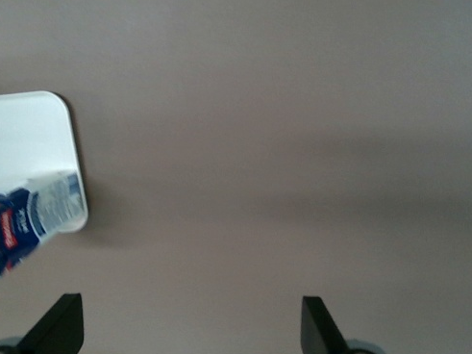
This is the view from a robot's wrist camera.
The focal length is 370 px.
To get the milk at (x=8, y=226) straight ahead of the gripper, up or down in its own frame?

Down

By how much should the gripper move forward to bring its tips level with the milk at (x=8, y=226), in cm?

About 25.5 cm

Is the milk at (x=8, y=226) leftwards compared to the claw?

Yes

